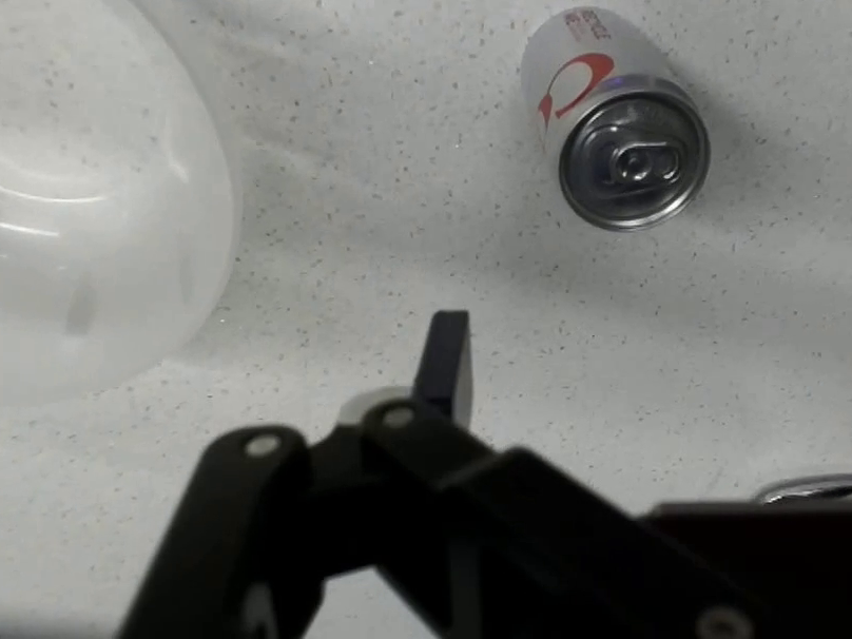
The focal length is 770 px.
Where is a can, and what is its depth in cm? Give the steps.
Pixel: (617, 120)
Edge pixels: (544, 147), (681, 85)
Size in pixels = √((681 − 544)² + (147 − 85)²) = 150 px
Actual size ≈ 5.1 cm
Depth = focal length × actual size / size in pixels = 770 × 5.1 / 150 = 26.2 cm
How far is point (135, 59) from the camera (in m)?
0.326
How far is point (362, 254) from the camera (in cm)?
39.1
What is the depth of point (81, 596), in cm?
49.6
